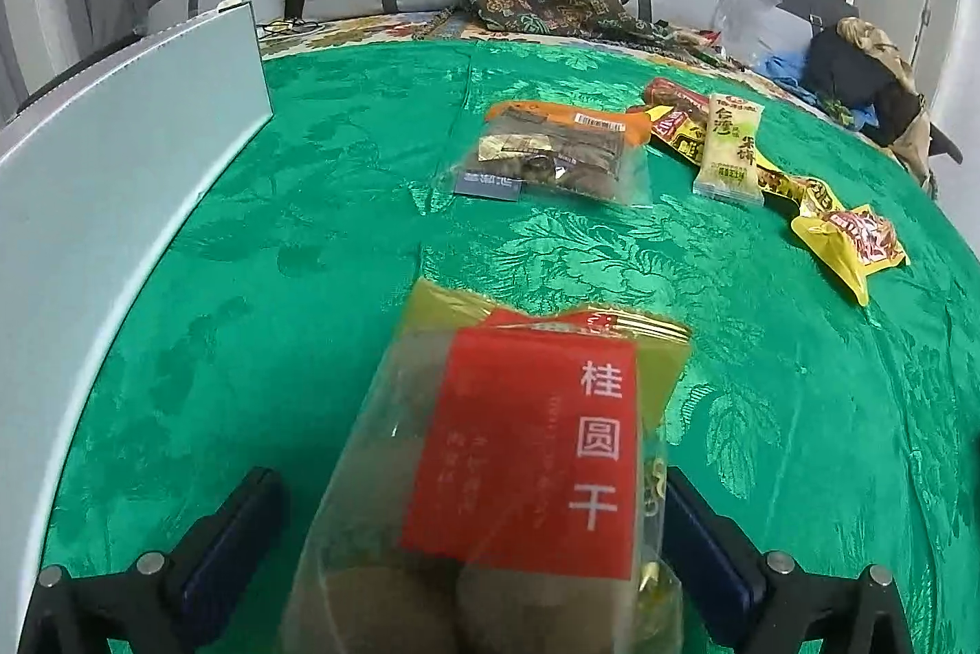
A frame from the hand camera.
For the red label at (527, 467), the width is 34 millimeters.
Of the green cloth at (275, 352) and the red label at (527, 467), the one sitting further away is the green cloth.
